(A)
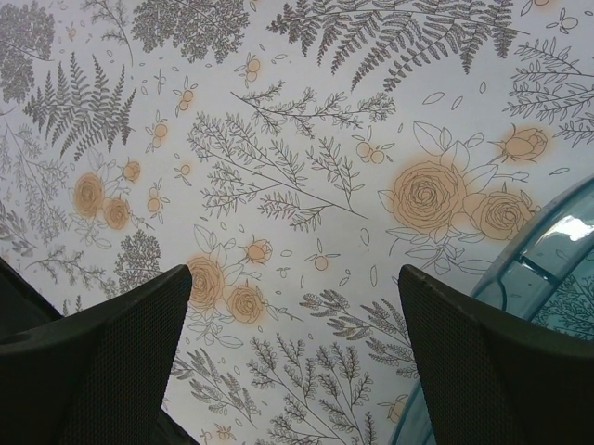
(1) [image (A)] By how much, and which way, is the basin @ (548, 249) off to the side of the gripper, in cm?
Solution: Right by 8.4 centimeters
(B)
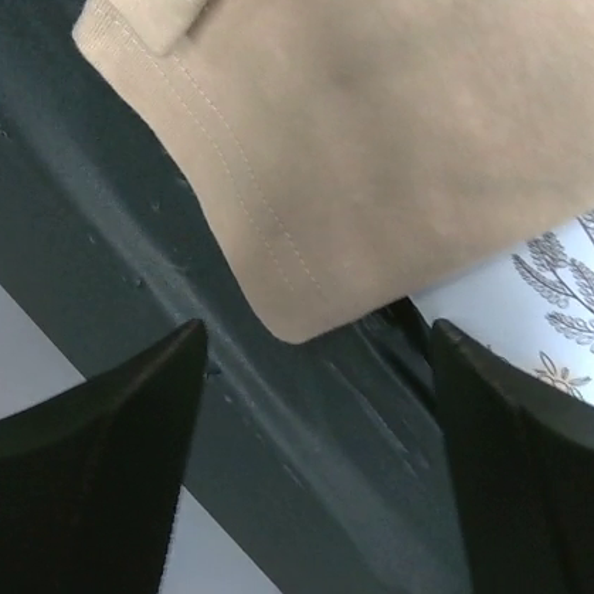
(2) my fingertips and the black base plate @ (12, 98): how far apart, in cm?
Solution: Approx. 11.1 centimeters
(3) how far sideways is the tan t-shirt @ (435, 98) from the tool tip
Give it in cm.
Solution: Right by 2.6 centimeters
